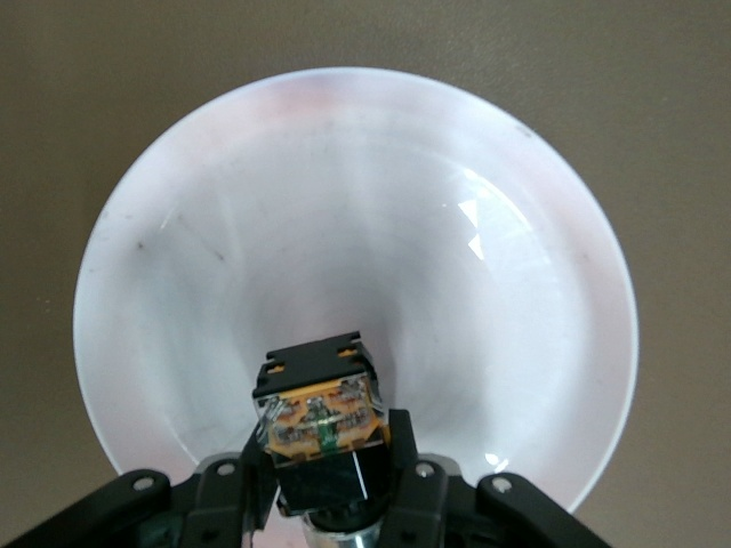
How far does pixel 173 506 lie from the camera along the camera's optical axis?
109mm

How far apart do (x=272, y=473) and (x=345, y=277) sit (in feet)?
0.22

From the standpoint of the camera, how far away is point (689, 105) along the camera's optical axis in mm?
142

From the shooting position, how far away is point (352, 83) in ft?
0.43

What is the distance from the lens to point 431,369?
161mm

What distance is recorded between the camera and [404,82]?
127 mm

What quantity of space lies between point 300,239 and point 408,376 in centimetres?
6.3

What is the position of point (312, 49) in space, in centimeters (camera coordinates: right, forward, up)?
(-1.8, 14.4, 7.4)

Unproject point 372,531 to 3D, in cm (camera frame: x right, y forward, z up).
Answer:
(0.1, 12.7, -7.4)

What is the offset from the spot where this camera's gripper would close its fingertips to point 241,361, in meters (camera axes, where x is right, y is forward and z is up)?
(-0.036, 0.000, 0.028)

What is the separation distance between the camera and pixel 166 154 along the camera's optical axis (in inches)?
5.36

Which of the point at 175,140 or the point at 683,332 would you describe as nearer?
the point at 175,140

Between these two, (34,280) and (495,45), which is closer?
(495,45)

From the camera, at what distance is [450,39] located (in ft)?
0.46

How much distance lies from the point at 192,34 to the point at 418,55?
0.07m

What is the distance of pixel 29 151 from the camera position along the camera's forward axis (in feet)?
0.51

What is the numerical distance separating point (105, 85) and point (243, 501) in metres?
0.14

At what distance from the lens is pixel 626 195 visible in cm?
14.9

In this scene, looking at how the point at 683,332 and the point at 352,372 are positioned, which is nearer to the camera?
the point at 352,372

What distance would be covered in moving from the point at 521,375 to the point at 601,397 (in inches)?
1.04

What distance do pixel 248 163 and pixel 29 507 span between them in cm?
17.6

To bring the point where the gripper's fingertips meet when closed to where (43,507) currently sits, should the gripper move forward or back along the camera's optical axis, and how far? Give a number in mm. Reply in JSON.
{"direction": "forward", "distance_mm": 22}

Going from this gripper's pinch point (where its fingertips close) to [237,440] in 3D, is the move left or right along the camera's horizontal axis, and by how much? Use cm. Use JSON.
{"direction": "left", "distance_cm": 4.0}

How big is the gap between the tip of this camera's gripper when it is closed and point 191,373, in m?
0.06

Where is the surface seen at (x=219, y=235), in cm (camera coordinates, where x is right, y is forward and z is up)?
(-5.2, 15.4, 1.4)
